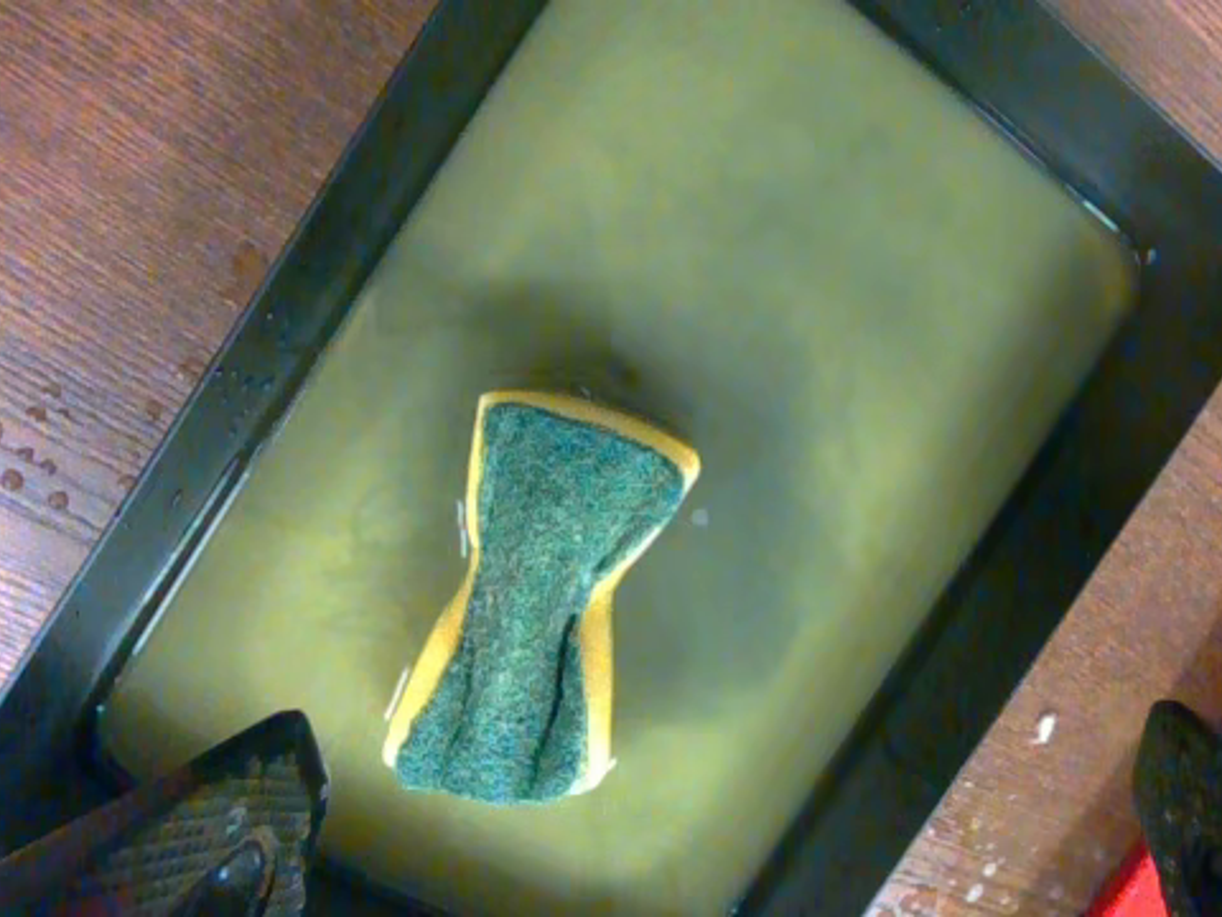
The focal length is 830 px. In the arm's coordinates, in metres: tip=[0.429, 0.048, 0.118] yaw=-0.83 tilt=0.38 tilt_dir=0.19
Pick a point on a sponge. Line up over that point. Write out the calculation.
Sponge: at (584, 475)
Where the gripper would land: (642, 551)
Gap right in the picture ~ -0.014 m
Gap up in the picture ~ 0.018 m
Picture right, in the arm's axes = (cos(yaw), sin(yaw)) = (cos(-0.83), sin(-0.83)) = (0.675, -0.738)
Picture up, in the arm's axes = (-sin(yaw), cos(yaw)) = (0.738, 0.675)
Move = gap right * picture right + gap up * picture up = -0.014 * (0.675, -0.738) + 0.018 * (0.738, 0.675) = (0.004, 0.022) m
Goal = tip + move = (0.429, 0.048) + (0.004, 0.022) = (0.433, 0.070) m
Distance to move = sqrt(0.004**2 + 0.022**2) = 0.022 m
Already lined up (within 0.02 m)? 0.022 >= 0.02, so no
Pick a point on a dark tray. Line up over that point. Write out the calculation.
Dark tray: at (1006, 54)
Where the gripper would land: (642, 551)
Gap right in the picture ~ 0.089 m
Gap up in the picture ~ 0.118 m
Picture right, in the arm's axes = (cos(yaw), sin(yaw)) = (cos(-0.83), sin(-0.83)) = (0.675, -0.738)
Picture up, in the arm's axes = (-sin(yaw), cos(yaw)) = (0.738, 0.675)
Move = gap right * picture right + gap up * picture up = 0.089 * (0.675, -0.738) + 0.118 * (0.738, 0.675) = (0.147, 0.014) m
Goal = tip + move = (0.429, 0.048) + (0.147, 0.014) = (0.576, 0.062) m
Distance to move = sqrt(0.147**2 + 0.014**2) = 0.148 m
Already lined up (within 0.02 m)? 0.148 >= 0.02, so no
